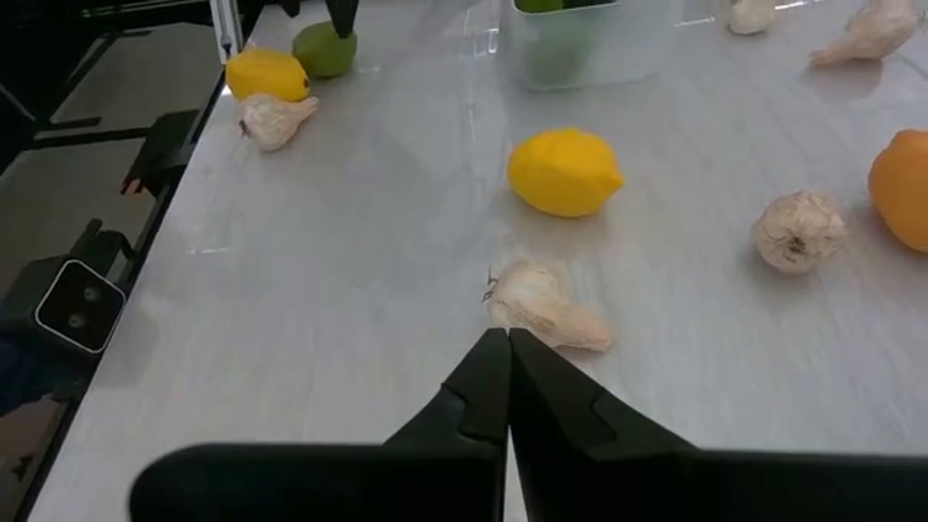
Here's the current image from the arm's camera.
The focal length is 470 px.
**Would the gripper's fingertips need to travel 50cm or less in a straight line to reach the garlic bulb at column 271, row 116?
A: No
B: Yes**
B

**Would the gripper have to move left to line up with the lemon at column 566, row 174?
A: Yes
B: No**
B

